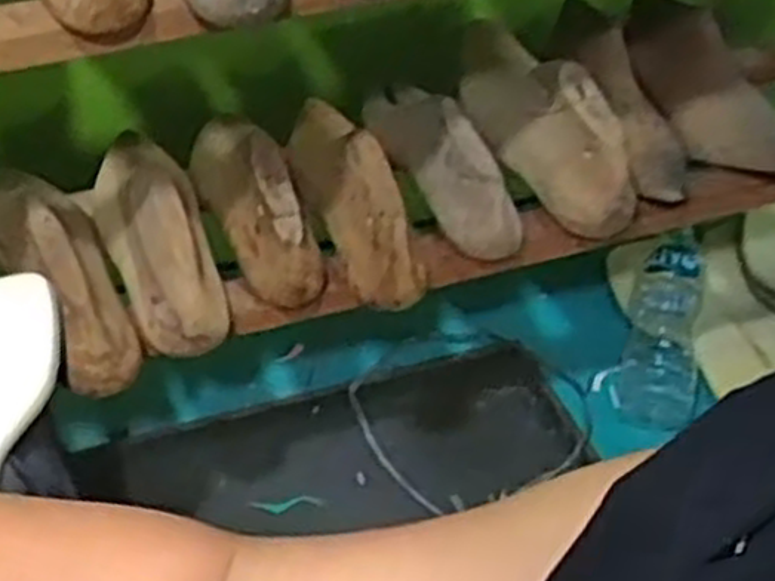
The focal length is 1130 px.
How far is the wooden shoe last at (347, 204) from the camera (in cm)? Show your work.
Edge pixels: (308, 100), (414, 304)
Actual span ≈ 16.8 cm
Span in pixels = sqrt((414 - 308)^2 + (304 - 100)^2) = 230 px
Distance from the camera = focal length * actual span / span in pixels = 1130 * 16.8 / 230 = 82.5 cm
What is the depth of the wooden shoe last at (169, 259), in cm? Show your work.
Edge pixels: (118, 138), (204, 353)
Actual span ≈ 16.6 cm
Span in pixels = sqrt((204 - 118)^2 + (353 - 138)^2) = 232 px
Distance from the camera = focal length * actual span / span in pixels = 1130 * 16.6 / 232 = 80.9 cm
